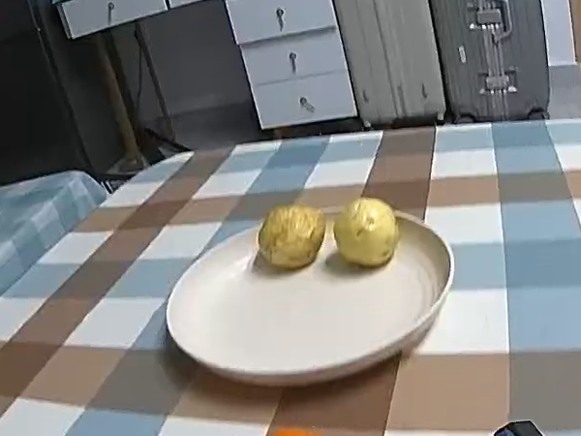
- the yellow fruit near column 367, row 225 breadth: 4.6 cm.
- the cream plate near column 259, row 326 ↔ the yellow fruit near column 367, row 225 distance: 10.4 cm.
